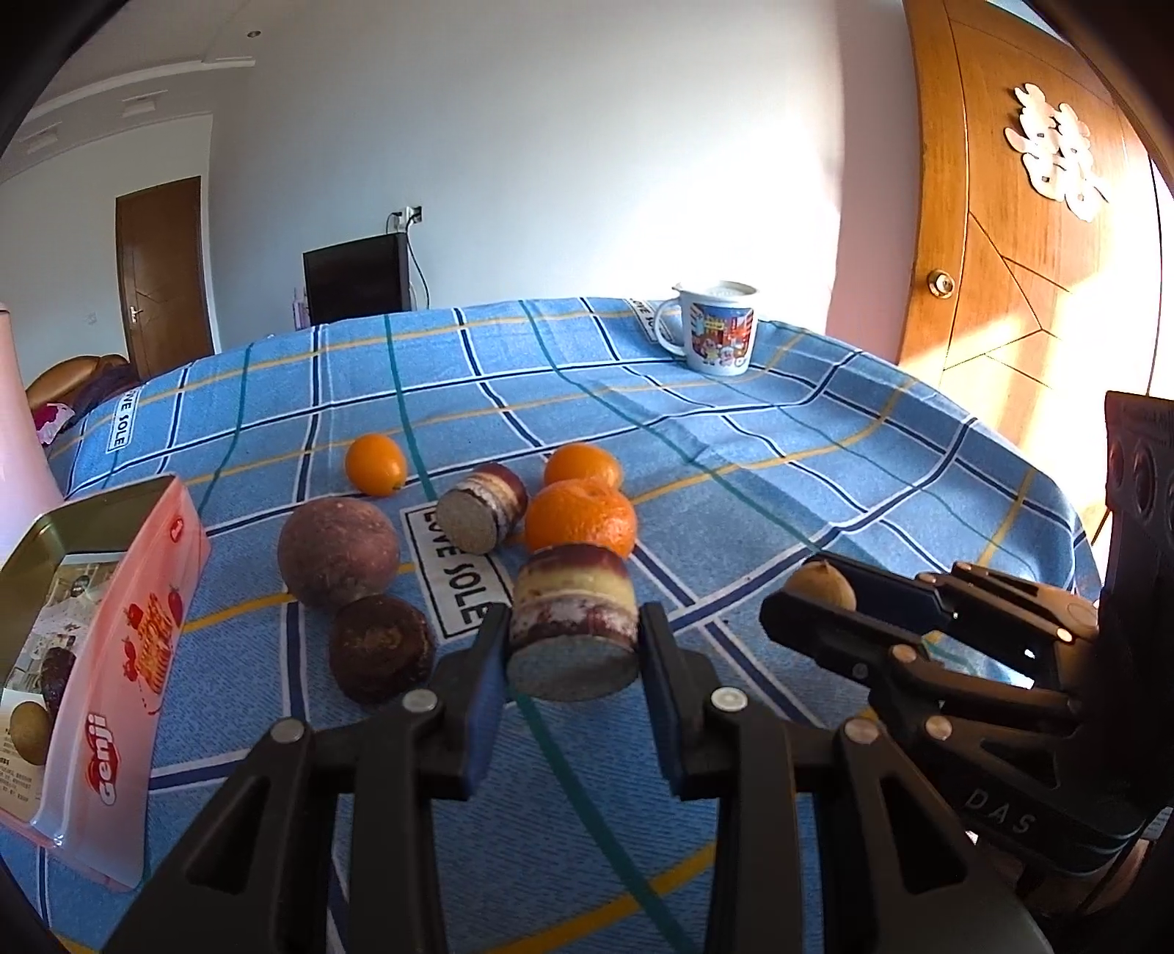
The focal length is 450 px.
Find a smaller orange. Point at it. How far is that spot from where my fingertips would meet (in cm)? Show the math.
Where the fingertips would meet: at (573, 619), depth ~ 13.1 cm
Smaller orange: at (584, 467), depth ~ 21.8 cm
Ahead = object depth - fingertip depth = 21.8 - 13.1 = 8.7 cm
Right of the fingertips ~ 0.5 cm
Down from the fingertips ~ -5.2 cm
Straight-line distance = sqrt(ahead**2 + right**2 + down**2) = sqrt(8.7**2 + 0.5**2 + (-5.2)**2) = 10.1 cm
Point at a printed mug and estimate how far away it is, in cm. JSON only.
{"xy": [716, 327], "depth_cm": 43.1}
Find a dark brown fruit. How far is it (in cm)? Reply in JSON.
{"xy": [382, 648], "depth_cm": 12.6}
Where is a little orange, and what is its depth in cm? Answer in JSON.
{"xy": [376, 464], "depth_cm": 22.9}
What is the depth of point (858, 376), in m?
0.379
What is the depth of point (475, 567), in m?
0.192
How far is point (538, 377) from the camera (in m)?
0.419
